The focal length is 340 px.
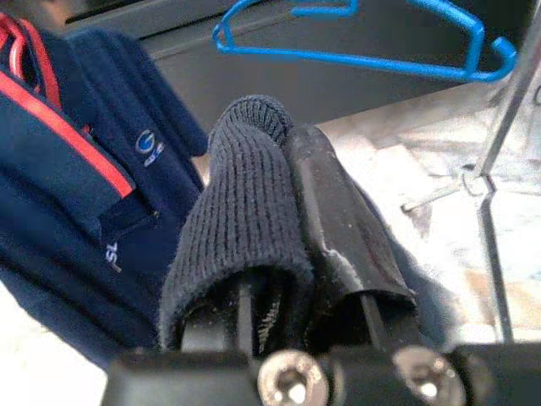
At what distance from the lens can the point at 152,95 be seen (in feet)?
1.563

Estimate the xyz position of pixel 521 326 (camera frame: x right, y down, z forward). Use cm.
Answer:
(56.8, 29.0, 77.6)

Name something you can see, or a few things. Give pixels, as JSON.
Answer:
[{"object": "knit", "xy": [241, 211]}]

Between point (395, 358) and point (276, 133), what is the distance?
5.9 centimetres

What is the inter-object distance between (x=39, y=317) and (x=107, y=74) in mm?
279

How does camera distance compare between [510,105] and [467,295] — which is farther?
[467,295]

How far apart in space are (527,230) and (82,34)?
1098 mm

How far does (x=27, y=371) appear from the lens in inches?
39.00

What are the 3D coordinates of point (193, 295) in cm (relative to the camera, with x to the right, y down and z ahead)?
(-1.6, 2.1, 7.4)

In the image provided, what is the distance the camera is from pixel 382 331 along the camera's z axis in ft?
0.231

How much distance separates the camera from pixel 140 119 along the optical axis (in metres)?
0.445

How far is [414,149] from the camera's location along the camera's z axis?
1.019 metres

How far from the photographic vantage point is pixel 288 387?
0.186ft

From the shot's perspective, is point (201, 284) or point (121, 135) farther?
point (121, 135)

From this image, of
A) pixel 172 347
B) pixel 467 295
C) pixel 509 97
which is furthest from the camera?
pixel 467 295

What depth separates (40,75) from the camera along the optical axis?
1.081 ft

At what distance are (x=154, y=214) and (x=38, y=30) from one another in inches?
9.25

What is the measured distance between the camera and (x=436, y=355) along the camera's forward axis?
0.201ft
